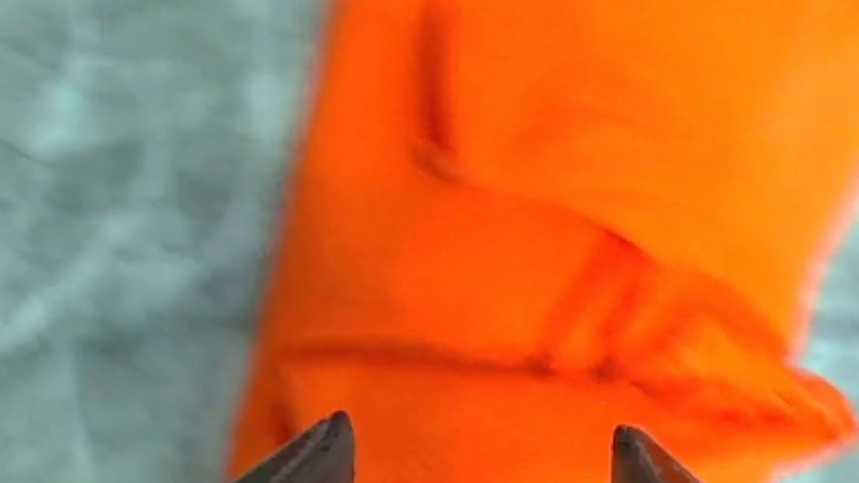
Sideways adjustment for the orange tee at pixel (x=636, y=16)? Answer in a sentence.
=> The left/right gap between the gripper fingers and the orange tee at pixel (x=636, y=16) measures 3.5 cm right.
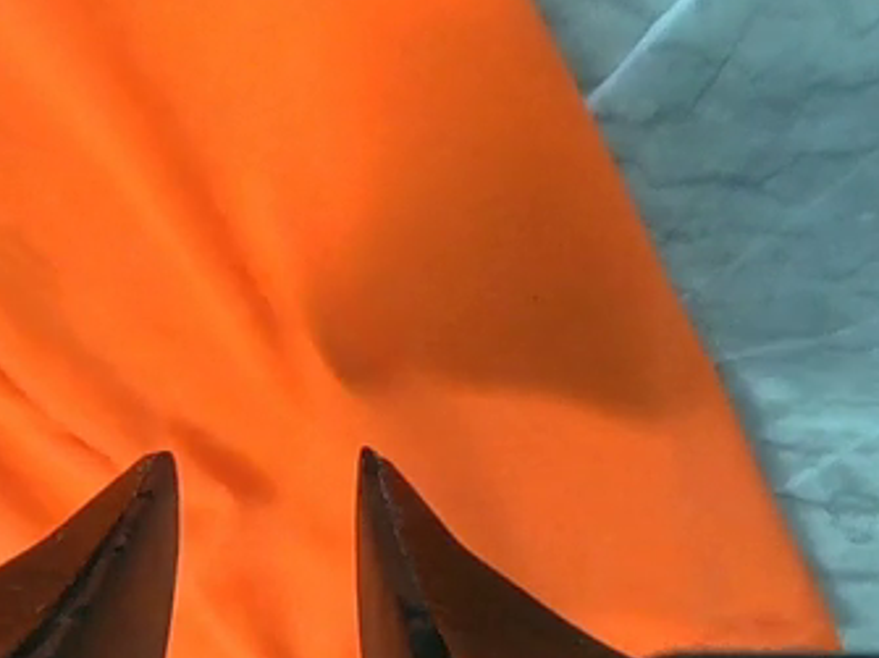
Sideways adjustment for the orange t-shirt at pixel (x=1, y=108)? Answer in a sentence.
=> The left/right gap between the gripper fingers and the orange t-shirt at pixel (x=1, y=108) measures 4.1 cm left.
